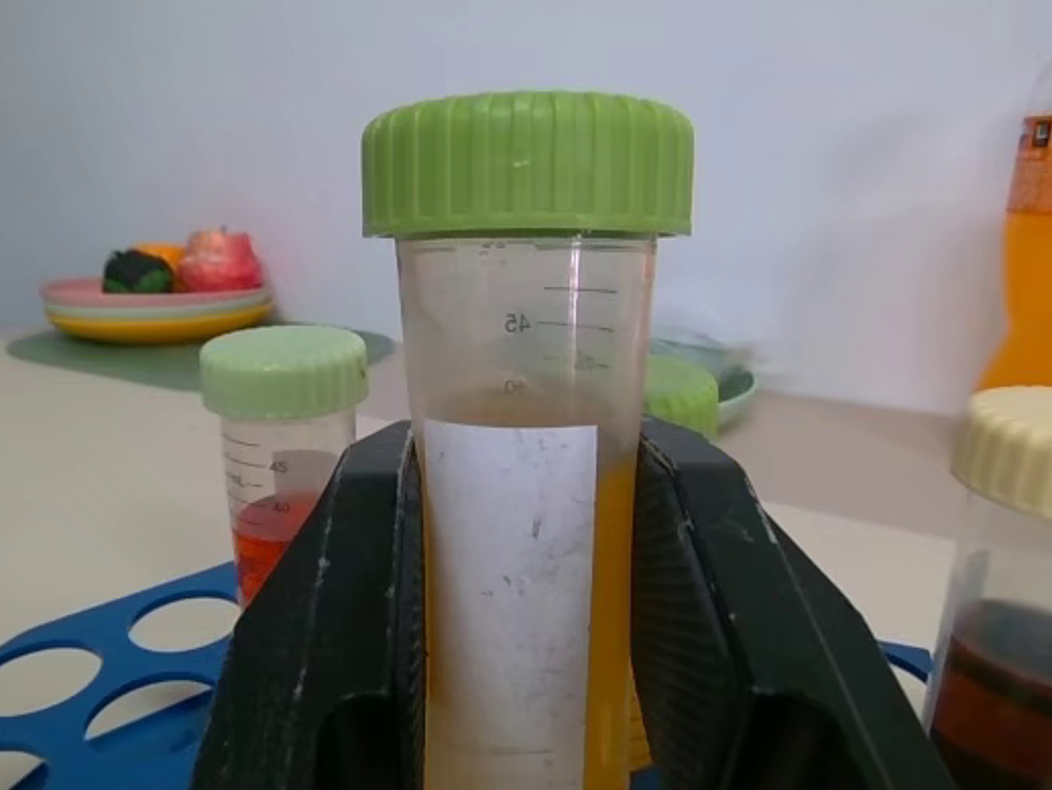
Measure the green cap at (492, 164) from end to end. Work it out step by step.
True size ≈ 3.2 cm
Endpoints: (362, 166), (692, 161)
Apparent size = √((692 - 362)² + (166 - 161)²) = 330 px
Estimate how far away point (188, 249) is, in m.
0.747
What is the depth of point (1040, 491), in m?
0.120
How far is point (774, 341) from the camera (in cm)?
56.1
